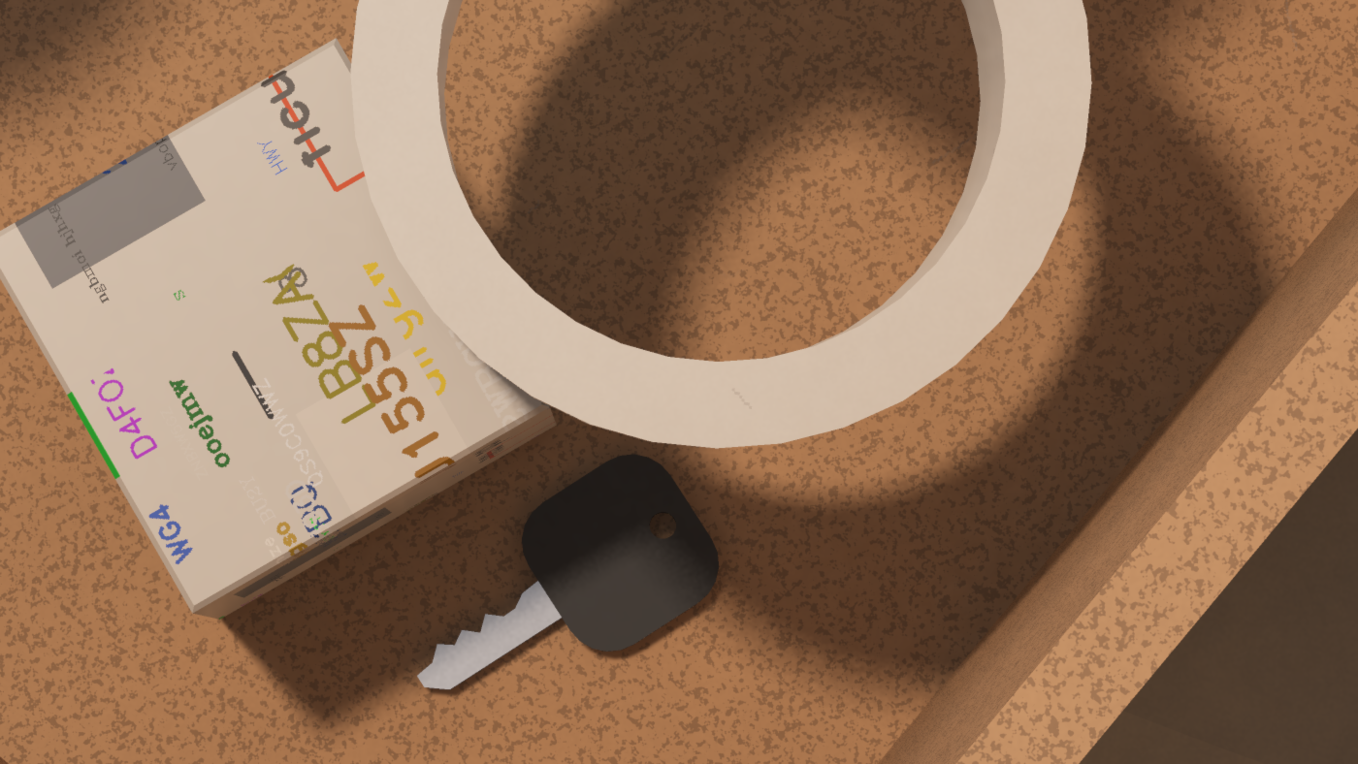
<question>Give me the range from the camera to the box near [255, 341]. Give it in cm.</question>
<answer>The distance from the camera to the box near [255, 341] comes out to 84.8 centimeters.</answer>
<question>Give me the range from the camera to point [480, 599]. Give it in cm.</question>
<answer>The distance from the camera to point [480, 599] comes out to 89.9 centimeters.</answer>
<question>Give me the range from the camera to the key near [597, 568]. Give it in cm.</question>
<answer>The distance from the camera to the key near [597, 568] comes out to 89.6 centimeters.</answer>
<question>Give me the range from the camera to point [856, 371]. Give it in cm.</question>
<answer>The distance from the camera to point [856, 371] comes out to 80.0 centimeters.</answer>
<question>Give me the range from the camera to point [883, 243]. Give it in cm.</question>
<answer>The distance from the camera to point [883, 243] comes out to 90.2 centimeters.</answer>
<question>Give me the range from the camera to point [65, 361]. Give it in cm.</question>
<answer>The distance from the camera to point [65, 361] comes out to 84.8 centimeters.</answer>
